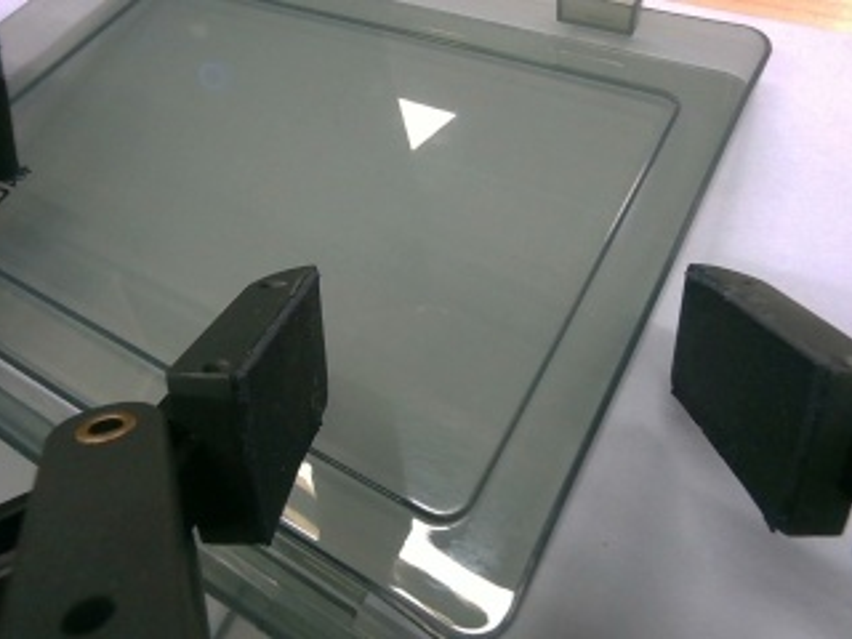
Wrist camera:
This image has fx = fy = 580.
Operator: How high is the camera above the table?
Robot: ~11.5 centimetres
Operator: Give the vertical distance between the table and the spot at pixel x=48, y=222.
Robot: ~0.0 centimetres
